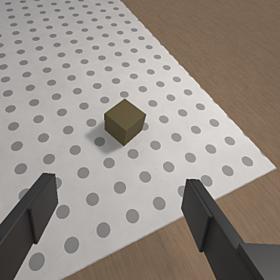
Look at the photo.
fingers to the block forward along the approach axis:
0.220 m
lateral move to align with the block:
right 0.003 m
